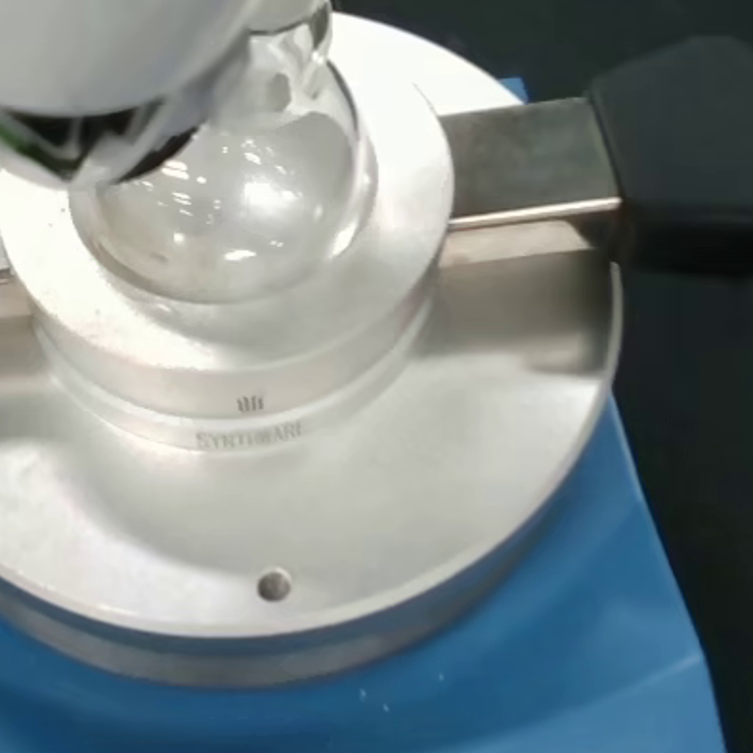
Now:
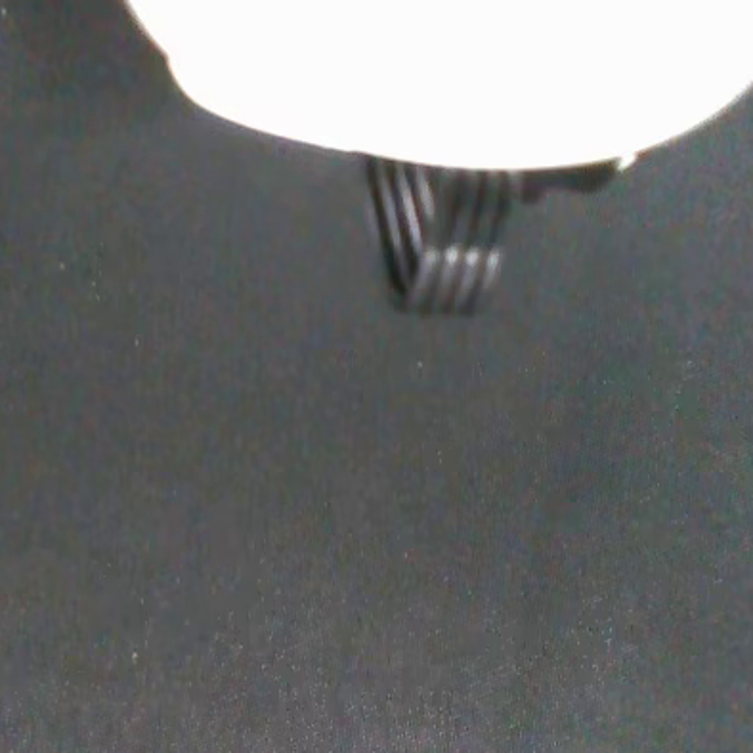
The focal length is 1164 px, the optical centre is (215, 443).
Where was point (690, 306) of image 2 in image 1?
out of view
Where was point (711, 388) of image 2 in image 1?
out of view
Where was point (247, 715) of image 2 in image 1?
out of view
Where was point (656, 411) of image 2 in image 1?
out of view
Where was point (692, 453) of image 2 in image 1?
out of view
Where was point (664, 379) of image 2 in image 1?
out of view
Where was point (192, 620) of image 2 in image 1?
out of view
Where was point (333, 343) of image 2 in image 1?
out of view
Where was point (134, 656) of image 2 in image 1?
out of view
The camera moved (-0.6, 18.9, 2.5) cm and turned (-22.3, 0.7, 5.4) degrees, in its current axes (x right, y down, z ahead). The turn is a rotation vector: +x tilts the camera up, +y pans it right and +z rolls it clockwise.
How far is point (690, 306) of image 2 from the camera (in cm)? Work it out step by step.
In image 1: out of view, so can't triangulate
Depth: about 23.9 cm
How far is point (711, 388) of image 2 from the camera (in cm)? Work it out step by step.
In image 1: out of view, so can't triangulate
Depth: about 23.8 cm
